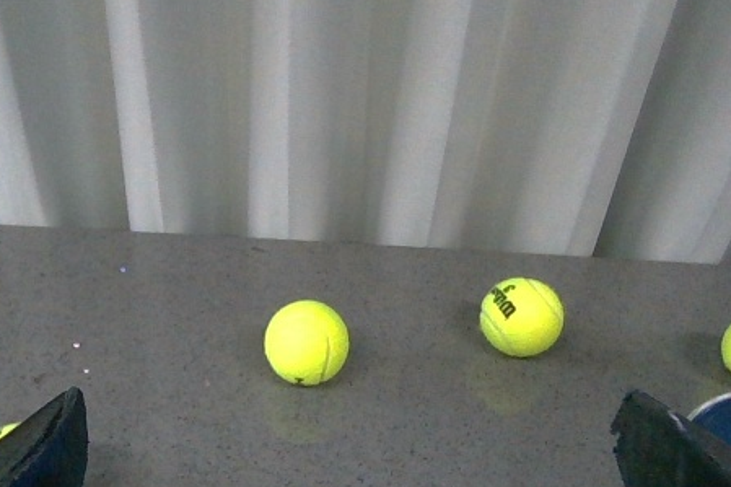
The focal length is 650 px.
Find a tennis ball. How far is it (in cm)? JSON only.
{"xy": [308, 337], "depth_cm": 49.7}
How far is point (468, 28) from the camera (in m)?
0.601
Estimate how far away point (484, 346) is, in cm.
58.8
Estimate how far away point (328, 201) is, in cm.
72.5
